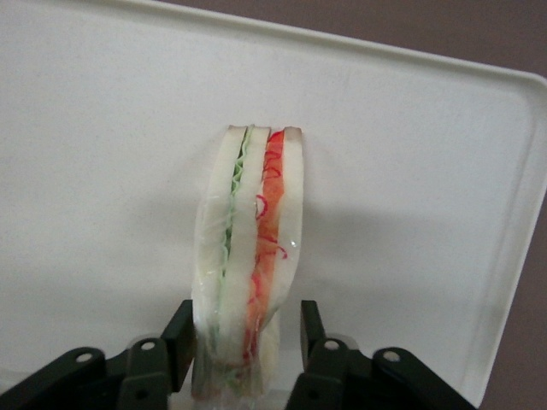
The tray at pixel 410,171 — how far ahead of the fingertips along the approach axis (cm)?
8 cm
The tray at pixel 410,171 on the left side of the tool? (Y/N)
N
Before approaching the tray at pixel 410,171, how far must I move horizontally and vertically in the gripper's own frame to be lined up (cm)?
11 cm to the right, 7 cm up
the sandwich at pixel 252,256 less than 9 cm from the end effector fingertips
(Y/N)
Y
